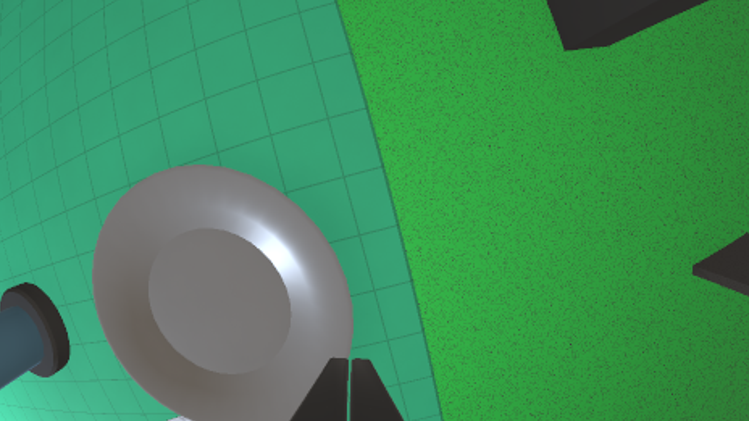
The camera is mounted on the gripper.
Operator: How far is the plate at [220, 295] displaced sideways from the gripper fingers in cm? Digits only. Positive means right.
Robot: -8.7
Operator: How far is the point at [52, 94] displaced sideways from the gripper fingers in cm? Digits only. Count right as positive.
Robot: -24.6
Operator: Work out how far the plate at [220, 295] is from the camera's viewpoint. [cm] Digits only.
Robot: 22.7
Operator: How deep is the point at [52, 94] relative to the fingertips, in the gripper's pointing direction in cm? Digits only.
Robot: 10.9
